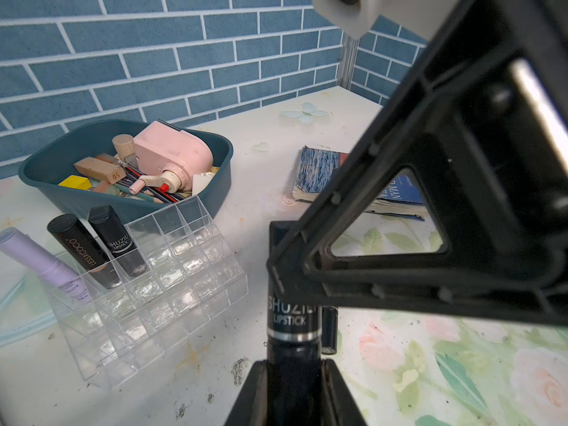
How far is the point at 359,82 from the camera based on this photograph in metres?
0.714

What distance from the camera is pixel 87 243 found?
221 millimetres

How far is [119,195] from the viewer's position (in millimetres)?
324

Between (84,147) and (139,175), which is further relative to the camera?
(84,147)

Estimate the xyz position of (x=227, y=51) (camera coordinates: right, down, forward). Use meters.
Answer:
(-0.120, -0.320, 0.537)

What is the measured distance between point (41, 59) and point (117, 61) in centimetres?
9.5

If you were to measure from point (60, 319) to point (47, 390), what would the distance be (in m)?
0.055

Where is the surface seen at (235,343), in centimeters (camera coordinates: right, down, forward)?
(-4.7, 12.1, 23.3)

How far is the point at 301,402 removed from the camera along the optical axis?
0.071 m

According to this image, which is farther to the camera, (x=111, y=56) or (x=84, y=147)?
(x=111, y=56)

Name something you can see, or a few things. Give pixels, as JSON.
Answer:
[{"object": "black SHUZILI lipstick", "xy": [290, 317]}]

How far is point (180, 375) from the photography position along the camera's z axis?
0.213 m

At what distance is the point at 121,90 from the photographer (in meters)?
0.457

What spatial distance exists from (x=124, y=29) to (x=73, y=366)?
462mm

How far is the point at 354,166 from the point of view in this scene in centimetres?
6.5

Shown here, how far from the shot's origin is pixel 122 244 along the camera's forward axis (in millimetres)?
243

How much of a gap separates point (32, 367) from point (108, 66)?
42.4 cm

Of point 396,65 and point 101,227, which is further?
point 396,65
